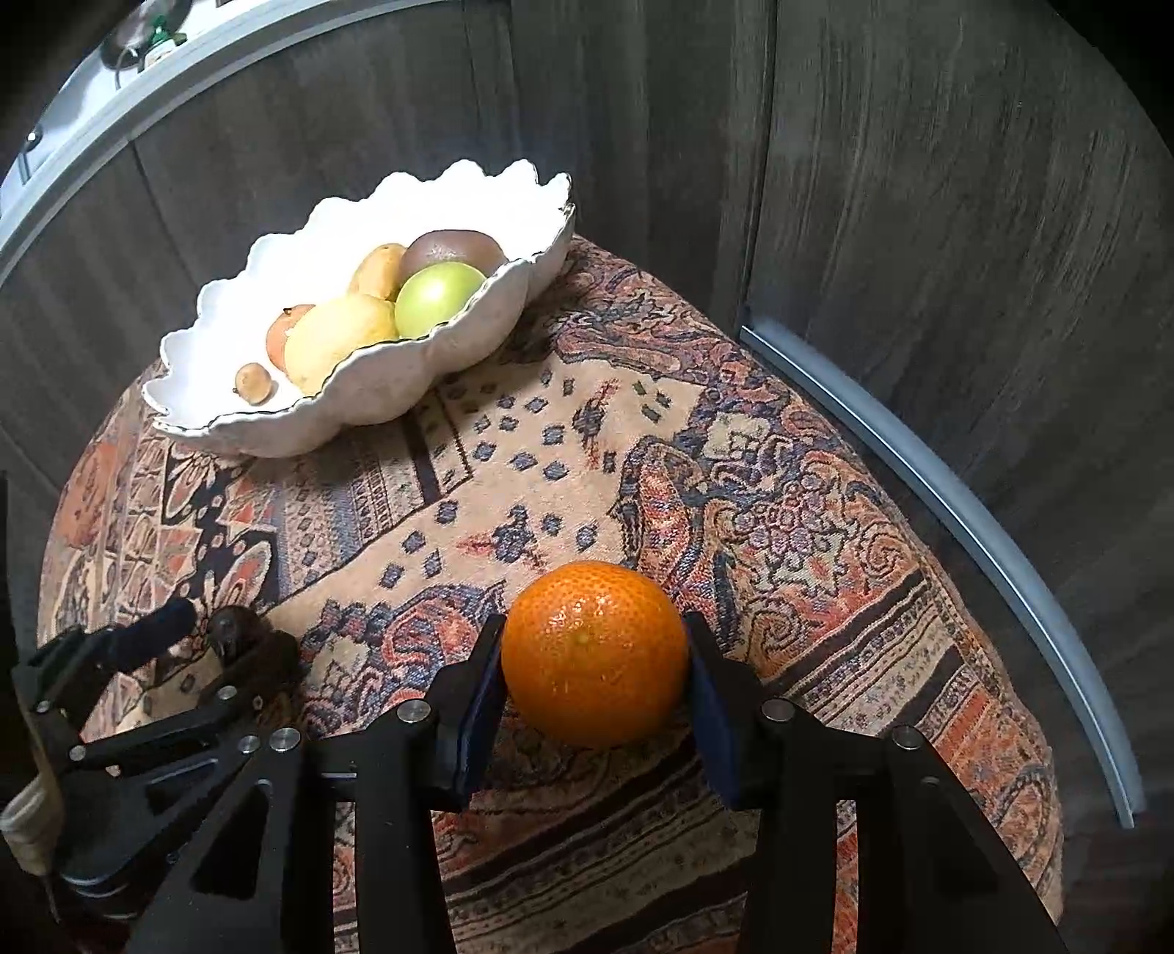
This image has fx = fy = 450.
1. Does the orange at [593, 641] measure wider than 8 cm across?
No
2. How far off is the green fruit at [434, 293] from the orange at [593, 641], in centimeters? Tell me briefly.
Close to 16.6 cm.
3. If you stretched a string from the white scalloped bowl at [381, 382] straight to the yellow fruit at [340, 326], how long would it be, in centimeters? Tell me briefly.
5.9 cm or so.
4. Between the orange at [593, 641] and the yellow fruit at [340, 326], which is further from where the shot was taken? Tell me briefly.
It would be the yellow fruit.
